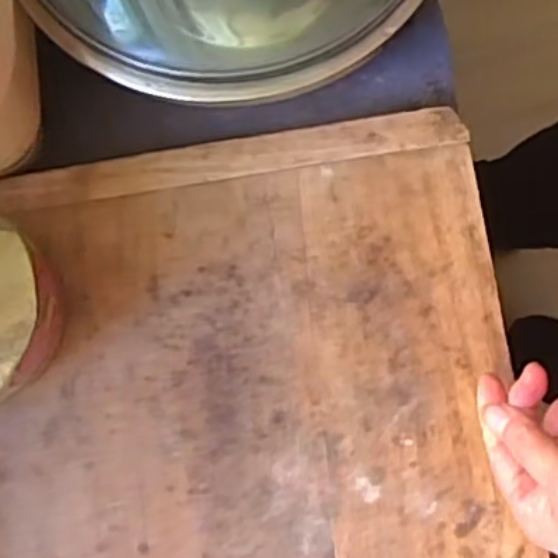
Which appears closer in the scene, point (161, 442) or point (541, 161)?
point (161, 442)

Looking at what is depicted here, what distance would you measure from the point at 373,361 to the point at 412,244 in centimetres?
7.6

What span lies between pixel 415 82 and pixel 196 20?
0.525 ft

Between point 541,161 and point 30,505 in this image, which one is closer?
point 30,505

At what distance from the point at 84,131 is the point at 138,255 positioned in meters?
0.101

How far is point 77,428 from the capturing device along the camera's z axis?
50.4 centimetres

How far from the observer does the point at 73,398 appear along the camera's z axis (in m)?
0.505

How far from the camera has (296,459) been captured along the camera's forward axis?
49.3cm

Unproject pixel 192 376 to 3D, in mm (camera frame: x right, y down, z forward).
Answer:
(-52, 58, 503)

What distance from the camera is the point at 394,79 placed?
1.767 ft

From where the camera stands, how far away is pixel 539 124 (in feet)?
4.311

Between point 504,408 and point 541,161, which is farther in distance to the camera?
point 541,161

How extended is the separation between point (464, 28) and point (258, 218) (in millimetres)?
981

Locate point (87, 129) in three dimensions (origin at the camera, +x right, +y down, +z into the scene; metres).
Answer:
(-0.130, -0.103, 0.543)

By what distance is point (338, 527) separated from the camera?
48.7cm

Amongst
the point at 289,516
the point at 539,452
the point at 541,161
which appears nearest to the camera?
the point at 539,452

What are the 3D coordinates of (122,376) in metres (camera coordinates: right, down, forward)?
(-0.095, 0.057, 0.505)

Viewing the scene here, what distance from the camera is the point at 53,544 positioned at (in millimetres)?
499

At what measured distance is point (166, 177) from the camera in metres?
0.517

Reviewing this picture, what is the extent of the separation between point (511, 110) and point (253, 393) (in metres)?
0.986

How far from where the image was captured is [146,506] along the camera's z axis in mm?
498

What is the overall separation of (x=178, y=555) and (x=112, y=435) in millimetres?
80

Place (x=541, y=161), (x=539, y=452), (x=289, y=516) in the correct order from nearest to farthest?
1. (x=539, y=452)
2. (x=289, y=516)
3. (x=541, y=161)
